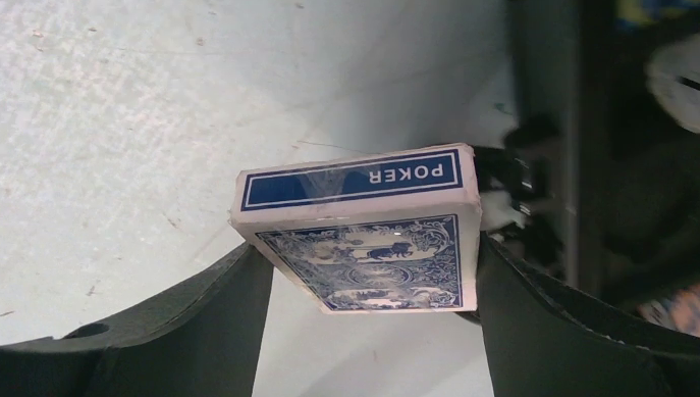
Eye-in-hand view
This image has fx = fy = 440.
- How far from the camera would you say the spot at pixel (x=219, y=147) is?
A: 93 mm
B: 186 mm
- B
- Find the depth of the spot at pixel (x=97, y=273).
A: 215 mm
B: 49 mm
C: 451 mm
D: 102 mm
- A
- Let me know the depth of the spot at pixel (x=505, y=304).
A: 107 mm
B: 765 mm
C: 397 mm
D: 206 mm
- A
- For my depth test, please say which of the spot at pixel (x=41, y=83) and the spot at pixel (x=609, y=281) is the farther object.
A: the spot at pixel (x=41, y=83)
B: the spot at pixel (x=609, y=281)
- B
